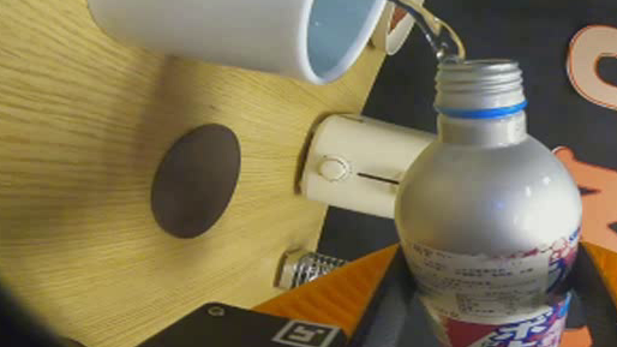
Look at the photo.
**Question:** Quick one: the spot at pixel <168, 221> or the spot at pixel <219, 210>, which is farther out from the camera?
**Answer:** spot at pixel <219, 210>

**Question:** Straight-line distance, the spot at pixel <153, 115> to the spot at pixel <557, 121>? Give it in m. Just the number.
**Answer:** 0.615

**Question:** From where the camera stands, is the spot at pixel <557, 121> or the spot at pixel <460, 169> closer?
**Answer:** spot at pixel <460, 169>

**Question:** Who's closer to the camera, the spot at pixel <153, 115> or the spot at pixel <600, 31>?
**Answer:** spot at pixel <153, 115>

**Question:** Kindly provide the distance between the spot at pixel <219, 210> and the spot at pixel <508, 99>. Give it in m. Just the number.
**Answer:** 0.243

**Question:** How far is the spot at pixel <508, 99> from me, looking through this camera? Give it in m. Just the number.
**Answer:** 0.096

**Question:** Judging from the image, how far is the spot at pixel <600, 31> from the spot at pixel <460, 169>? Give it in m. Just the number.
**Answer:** 0.670

